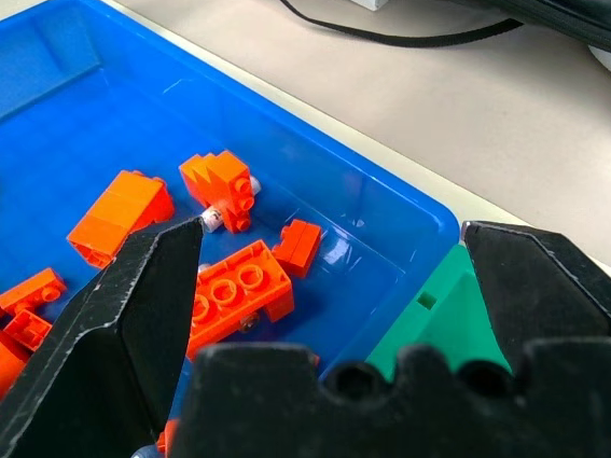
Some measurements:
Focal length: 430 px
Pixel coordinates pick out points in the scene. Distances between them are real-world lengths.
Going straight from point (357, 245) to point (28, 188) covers nine inches.
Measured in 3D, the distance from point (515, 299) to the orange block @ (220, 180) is seven inches.
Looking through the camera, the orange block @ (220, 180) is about nine inches away.
